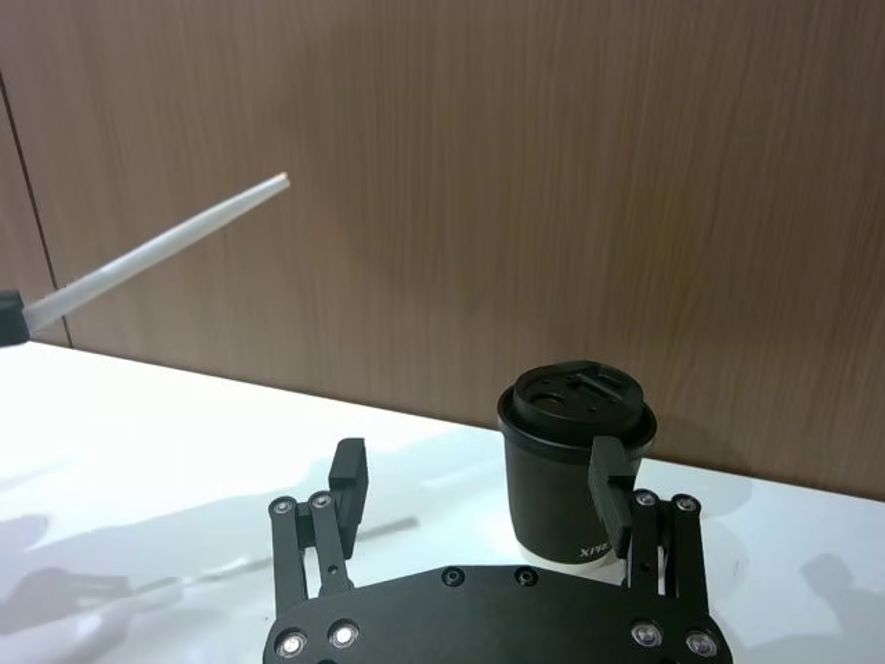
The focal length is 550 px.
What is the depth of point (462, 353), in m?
0.46
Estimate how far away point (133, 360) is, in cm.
59.7
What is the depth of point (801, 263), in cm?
35.5
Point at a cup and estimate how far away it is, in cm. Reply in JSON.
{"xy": [557, 407], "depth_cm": 29.8}
